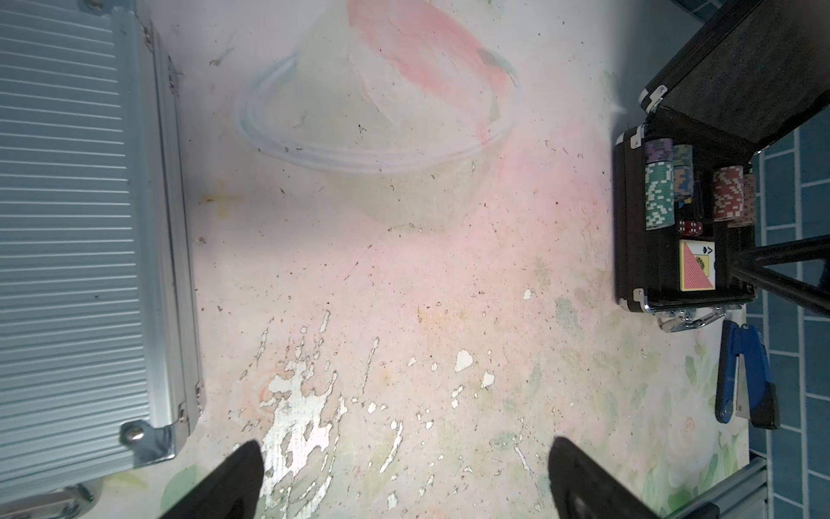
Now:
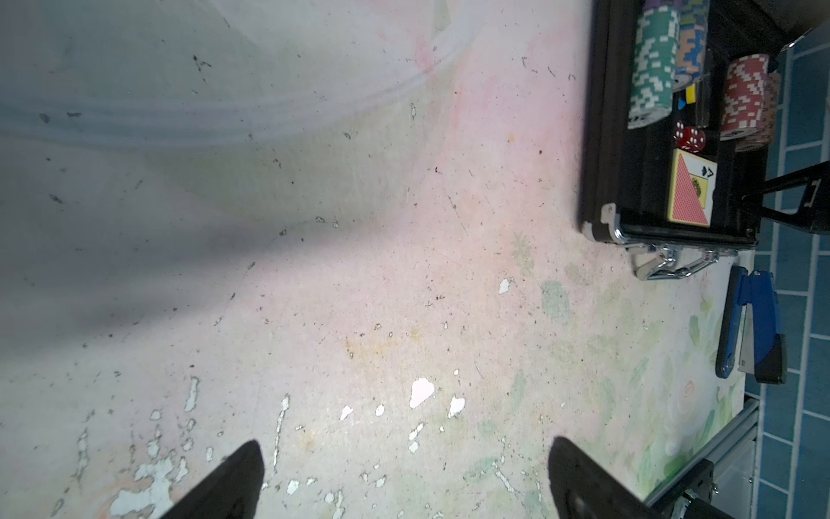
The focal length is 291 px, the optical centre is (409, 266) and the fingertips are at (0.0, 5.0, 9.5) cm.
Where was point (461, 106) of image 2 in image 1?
[503, 166]
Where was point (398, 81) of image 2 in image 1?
[465, 147]
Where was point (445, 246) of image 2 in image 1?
[487, 257]
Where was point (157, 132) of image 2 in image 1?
[335, 162]
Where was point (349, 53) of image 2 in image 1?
[439, 129]
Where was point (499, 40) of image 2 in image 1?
[530, 129]
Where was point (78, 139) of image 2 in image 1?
[299, 162]
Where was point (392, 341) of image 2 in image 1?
[447, 317]
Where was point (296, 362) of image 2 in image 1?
[386, 316]
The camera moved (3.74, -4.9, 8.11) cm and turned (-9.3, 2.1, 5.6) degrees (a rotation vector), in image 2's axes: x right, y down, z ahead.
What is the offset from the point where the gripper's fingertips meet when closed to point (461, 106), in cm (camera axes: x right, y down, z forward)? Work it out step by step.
Match in image 1: (503, 166)
Lens distortion: small
Without the rotation = (503, 166) rotated by (9.3, -2.1, -5.6) degrees = (485, 102)
Shift in x = 485 - 461 = 24 px
Pixels from centre = 485 - 409 = 76 px
Depth = (focal length × move right - pixels from centre × move ahead) / shift = (291 × 3.74 - 76 × 8.11) / 24 = (1088.34 - 616.36) / 24 = 471.98 / 24 = 19.7 cm
Right of the camera ≈ 3.5 cm
Down from the camera ≈ -10.2 cm
Offset = (right, down, depth) - fingertips = (3.5, -10.2, 19.7) - (0.0, 5.0, 9.5) = (3.5, -15.2, 10.2) cm
Is that point where the fingertips would close? no
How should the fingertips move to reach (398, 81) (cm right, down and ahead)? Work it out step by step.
Match in image 1: (465, 147)
Lens distortion: small
Without the rotation = (465, 147) rotated by (9.3, -2.1, -5.6) degrees = (443, 83)
Shift in x = 443 - 398 = 45 px
Pixels from centre = 443 - 409 = 34 px
Depth = (focal length × move right - pixels from centre × move ahead) / shift = (291 × 3.74 - 34 × 8.11) / 45 = (1088.34 - 275.74) / 45 = 812.6 / 45 = 18.1 cm
Right of the camera ≈ -0.7 cm
Down from the camera ≈ -10.8 cm
Offset = (right, down, depth) - fingertips = (-0.7, -10.8, 18.1) - (0.0, 5.0, 9.5) = (-0.7, -15.8, 8.6) cm
Is that point where the fingertips would close? no
